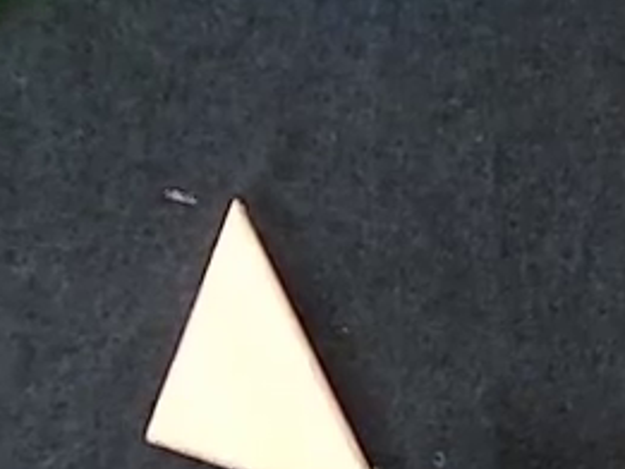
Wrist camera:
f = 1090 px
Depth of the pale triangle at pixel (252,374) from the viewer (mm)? 145
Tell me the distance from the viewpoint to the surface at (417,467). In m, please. 0.146
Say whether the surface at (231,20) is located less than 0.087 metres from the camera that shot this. no
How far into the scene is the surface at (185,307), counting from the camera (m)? 0.158
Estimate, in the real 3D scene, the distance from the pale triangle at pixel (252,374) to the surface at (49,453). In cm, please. 3.2
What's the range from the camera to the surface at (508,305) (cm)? 15.2
